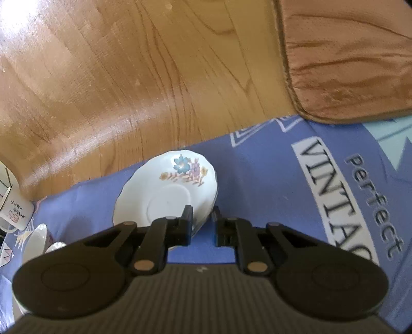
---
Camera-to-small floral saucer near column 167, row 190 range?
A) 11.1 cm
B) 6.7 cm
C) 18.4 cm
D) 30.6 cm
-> C)
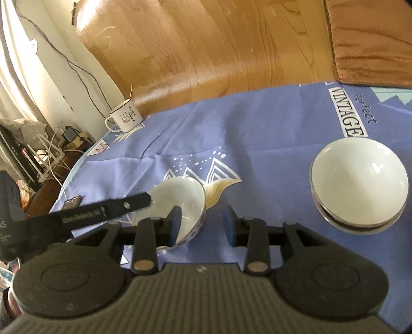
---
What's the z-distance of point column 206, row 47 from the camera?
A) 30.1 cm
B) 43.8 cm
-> B)
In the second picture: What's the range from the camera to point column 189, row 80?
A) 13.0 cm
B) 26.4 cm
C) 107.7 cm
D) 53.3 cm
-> D)
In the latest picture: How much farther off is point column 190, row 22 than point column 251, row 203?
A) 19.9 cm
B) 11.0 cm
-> A)
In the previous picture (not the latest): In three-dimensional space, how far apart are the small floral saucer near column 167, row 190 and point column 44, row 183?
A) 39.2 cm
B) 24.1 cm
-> A)
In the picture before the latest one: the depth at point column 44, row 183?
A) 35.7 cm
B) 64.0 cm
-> A)
